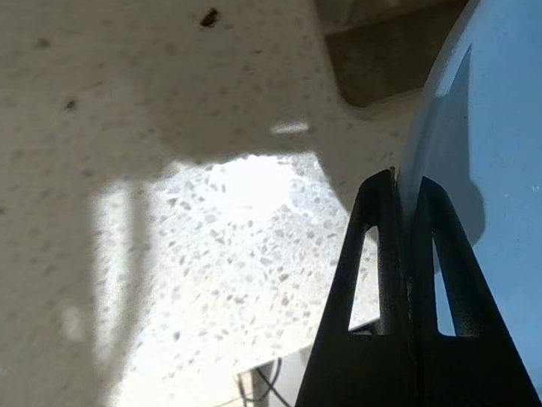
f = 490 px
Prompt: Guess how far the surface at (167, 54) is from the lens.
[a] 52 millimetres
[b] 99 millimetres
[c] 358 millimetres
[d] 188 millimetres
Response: d

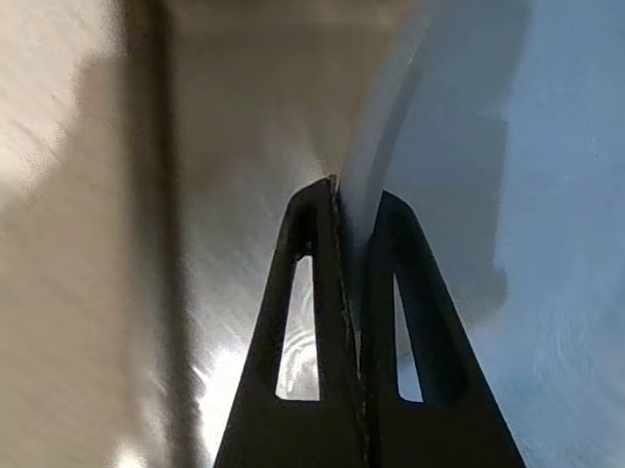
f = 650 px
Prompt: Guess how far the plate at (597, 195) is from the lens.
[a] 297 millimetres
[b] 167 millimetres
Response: b

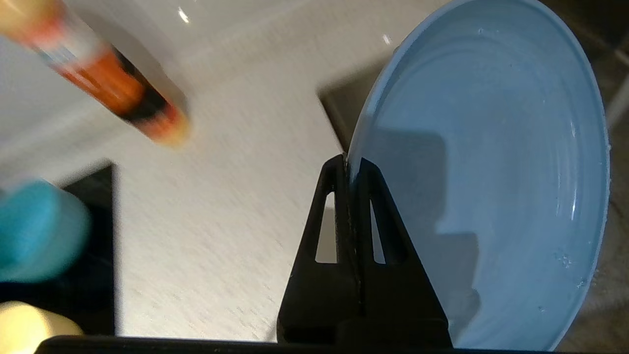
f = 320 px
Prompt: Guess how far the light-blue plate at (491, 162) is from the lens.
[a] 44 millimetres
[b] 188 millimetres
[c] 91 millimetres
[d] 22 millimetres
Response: b

